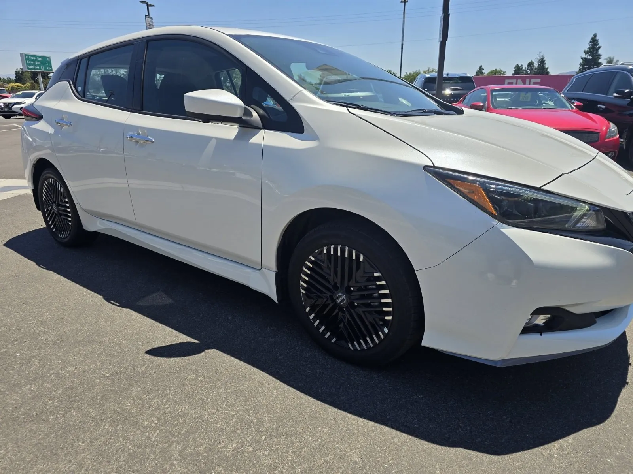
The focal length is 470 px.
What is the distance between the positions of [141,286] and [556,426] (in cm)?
271

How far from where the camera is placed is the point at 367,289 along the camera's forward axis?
2.18m

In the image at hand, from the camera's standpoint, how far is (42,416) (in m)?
2.00

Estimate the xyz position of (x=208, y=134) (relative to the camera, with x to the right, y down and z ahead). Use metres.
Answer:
(-0.60, -0.57, 2.60)

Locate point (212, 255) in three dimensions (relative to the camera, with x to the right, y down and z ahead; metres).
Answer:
(-0.62, 0.11, 2.79)

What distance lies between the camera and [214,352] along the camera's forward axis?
2506mm

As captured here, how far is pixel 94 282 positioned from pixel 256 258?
1.61 metres

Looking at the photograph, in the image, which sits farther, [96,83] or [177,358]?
[96,83]

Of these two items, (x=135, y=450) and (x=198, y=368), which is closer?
(x=135, y=450)

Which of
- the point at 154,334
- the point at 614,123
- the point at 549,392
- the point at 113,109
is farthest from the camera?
the point at 614,123

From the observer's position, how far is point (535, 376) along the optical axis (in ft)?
7.55

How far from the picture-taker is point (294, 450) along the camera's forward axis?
1.83 metres

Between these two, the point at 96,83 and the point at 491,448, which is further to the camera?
the point at 96,83

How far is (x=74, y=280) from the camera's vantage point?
3.48 m

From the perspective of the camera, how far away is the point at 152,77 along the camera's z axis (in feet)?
10.0

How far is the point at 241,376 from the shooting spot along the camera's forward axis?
2.29m

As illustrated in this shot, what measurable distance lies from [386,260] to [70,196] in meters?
2.88

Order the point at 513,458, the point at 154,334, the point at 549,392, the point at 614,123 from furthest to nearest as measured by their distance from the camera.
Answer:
the point at 614,123 → the point at 154,334 → the point at 549,392 → the point at 513,458

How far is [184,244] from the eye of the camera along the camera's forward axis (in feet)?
9.67

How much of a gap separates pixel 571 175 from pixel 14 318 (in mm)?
3174

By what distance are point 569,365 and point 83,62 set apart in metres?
4.00

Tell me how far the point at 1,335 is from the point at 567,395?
302cm

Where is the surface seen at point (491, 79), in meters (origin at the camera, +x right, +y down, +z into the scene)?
(10.97, -9.88, 29.39)
